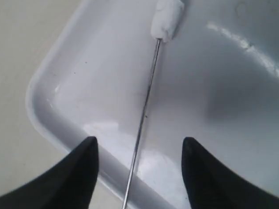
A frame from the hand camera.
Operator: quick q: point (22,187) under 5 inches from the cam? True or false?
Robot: true
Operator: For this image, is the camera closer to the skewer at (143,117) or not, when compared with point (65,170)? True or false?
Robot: false
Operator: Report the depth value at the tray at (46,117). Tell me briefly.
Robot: It's roughly 6.6 inches from the lens.
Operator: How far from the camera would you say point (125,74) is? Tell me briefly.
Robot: Depth: 6.4 inches.
